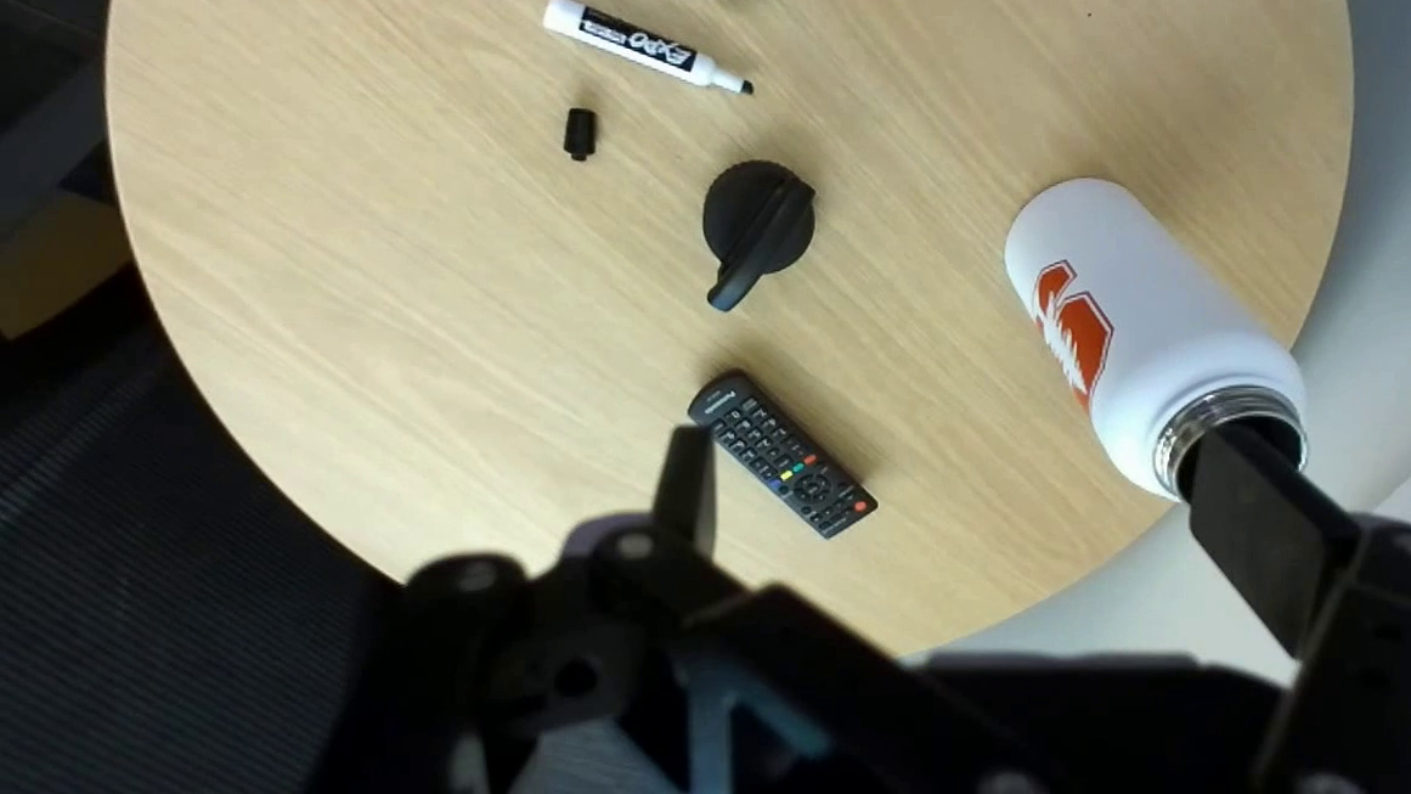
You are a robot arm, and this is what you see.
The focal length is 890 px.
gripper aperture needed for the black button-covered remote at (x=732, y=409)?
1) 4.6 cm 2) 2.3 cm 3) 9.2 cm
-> 1
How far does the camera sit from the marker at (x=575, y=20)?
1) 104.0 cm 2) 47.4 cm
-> 2
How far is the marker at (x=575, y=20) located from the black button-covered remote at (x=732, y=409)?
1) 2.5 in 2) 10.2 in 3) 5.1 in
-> 2
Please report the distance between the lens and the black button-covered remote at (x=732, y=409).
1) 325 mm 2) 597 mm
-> 2
